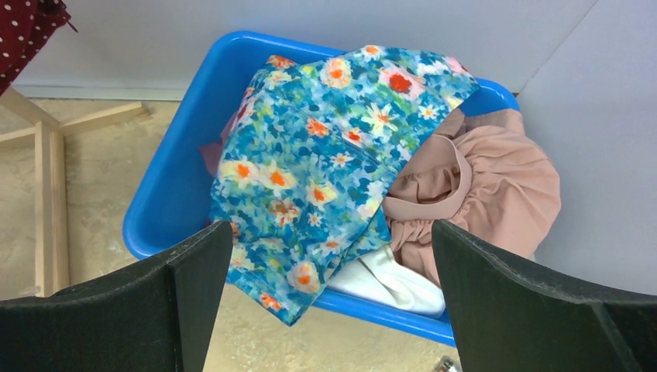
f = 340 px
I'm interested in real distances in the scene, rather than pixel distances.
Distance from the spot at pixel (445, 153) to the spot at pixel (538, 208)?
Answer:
approx. 10.3 cm
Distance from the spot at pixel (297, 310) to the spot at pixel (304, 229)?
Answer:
approx. 9.2 cm
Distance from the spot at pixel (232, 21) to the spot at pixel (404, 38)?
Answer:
approx. 23.2 cm
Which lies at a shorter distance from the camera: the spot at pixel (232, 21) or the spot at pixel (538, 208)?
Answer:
the spot at pixel (538, 208)
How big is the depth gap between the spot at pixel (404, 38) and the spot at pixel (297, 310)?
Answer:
approx. 18.1 cm
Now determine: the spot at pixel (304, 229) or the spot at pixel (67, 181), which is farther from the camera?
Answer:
the spot at pixel (67, 181)
